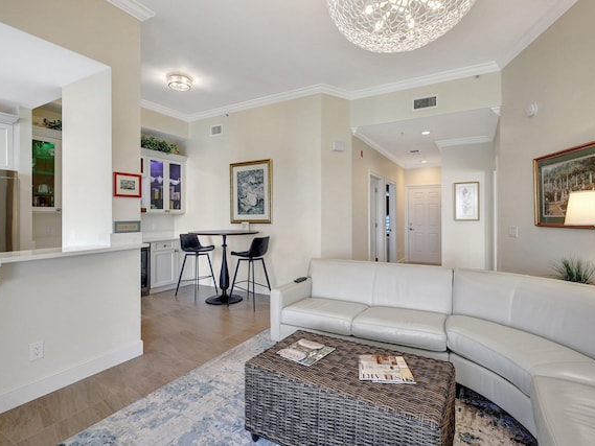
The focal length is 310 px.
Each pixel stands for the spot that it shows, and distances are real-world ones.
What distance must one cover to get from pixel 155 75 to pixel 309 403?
4.13 metres

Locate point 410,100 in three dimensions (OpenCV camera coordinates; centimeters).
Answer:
(155, -168, 419)

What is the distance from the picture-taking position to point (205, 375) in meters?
2.37

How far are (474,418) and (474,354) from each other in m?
0.37

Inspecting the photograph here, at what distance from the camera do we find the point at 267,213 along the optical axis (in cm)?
479

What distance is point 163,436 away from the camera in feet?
5.62

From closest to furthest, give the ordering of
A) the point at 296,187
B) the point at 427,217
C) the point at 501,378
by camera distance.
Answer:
1. the point at 501,378
2. the point at 296,187
3. the point at 427,217

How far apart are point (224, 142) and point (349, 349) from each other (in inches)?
168

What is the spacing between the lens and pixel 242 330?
3304 mm

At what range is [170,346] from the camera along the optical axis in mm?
2919

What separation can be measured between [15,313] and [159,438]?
1295mm

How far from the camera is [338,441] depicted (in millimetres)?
1422

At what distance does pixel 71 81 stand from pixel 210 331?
271cm

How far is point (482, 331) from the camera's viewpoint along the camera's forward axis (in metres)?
2.08

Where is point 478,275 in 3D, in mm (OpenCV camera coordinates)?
(1514, 437, 2562)

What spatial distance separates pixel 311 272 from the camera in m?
3.32

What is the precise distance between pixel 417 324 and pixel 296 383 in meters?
1.20

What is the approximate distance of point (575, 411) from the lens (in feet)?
4.14

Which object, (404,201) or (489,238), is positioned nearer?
(489,238)

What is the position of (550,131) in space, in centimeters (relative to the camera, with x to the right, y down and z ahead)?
(238, -87, 288)

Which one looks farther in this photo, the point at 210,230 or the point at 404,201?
the point at 404,201

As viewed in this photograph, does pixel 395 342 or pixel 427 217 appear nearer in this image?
pixel 395 342

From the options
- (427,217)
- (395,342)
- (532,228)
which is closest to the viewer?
(395,342)
